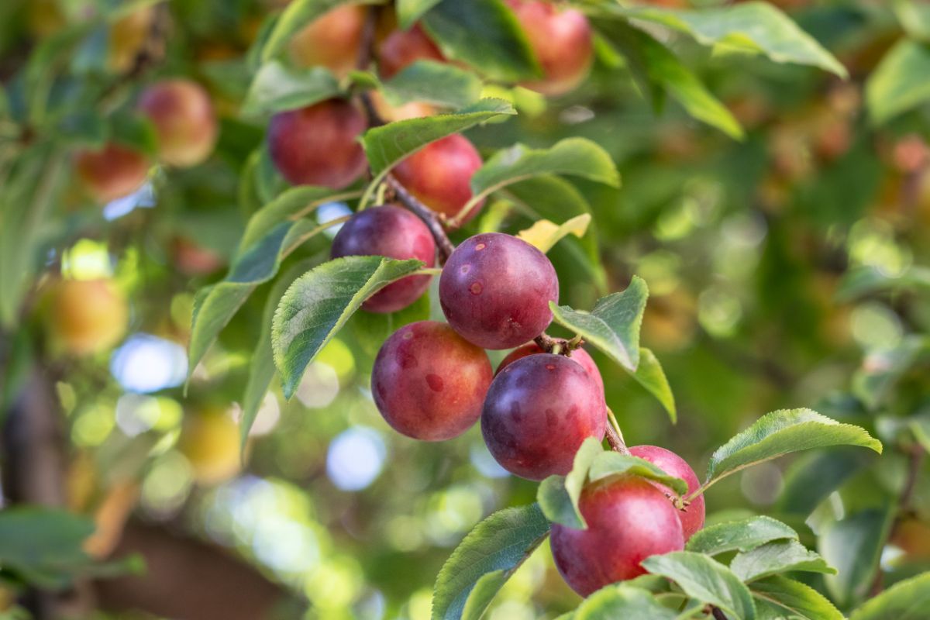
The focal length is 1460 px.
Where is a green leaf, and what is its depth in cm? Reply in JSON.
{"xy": [265, 351], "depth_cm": 44.4}
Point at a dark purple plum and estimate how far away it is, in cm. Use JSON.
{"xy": [615, 534], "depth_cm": 34.3}
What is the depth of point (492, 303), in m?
0.373
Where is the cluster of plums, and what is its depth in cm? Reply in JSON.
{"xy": [516, 391], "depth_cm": 36.5}
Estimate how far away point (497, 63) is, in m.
0.517
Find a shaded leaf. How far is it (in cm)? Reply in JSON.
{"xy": [785, 439], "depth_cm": 36.8}
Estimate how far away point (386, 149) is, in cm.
43.7
